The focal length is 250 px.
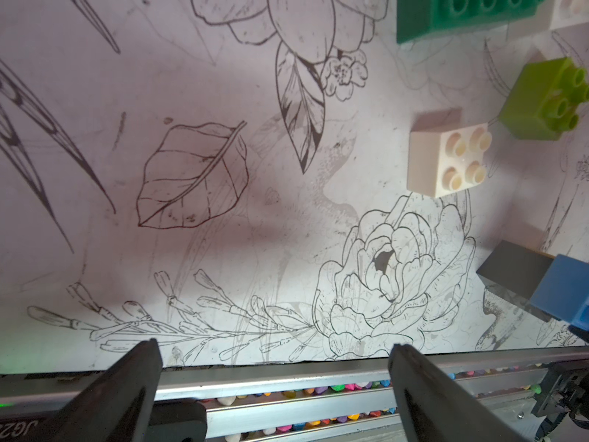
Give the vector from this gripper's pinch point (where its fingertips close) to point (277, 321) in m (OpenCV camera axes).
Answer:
(-0.004, 0.006, 0.050)

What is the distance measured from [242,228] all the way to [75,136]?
72mm

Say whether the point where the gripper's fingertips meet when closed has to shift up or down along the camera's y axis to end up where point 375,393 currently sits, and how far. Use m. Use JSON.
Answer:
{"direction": "down", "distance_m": 0.079}

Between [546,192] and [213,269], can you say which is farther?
[546,192]

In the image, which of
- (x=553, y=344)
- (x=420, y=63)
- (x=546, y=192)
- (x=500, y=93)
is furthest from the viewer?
(x=553, y=344)

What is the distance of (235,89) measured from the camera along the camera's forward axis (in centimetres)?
10.1

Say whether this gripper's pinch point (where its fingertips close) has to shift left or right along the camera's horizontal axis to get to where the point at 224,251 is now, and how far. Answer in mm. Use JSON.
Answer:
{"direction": "left", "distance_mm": 28}

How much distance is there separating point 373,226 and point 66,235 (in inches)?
5.89

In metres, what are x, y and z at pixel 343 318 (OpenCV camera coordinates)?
(0.031, 0.059, 0.165)

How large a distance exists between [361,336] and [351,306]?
29 millimetres

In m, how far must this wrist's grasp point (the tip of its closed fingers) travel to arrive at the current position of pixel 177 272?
0.06

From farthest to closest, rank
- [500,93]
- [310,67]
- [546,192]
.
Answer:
[546,192] → [500,93] → [310,67]

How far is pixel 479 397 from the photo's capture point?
0.28 m

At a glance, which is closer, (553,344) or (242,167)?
(242,167)

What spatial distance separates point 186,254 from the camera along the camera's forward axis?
11.3 centimetres

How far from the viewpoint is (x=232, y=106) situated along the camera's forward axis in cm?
10.2

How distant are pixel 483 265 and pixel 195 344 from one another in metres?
0.21

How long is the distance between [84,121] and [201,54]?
0.05m

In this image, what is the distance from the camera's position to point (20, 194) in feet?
0.27

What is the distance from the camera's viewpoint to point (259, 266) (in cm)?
13.0

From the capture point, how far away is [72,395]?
0.360 ft

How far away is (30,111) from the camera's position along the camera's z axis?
78 millimetres

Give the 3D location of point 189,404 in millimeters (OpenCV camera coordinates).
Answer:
(-59, 95, 135)

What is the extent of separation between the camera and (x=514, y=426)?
12.92 inches

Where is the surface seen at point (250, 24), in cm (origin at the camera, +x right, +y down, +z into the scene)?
(-1.8, -7.3, 9.6)

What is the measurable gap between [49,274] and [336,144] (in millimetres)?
136

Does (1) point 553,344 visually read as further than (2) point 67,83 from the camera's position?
Yes
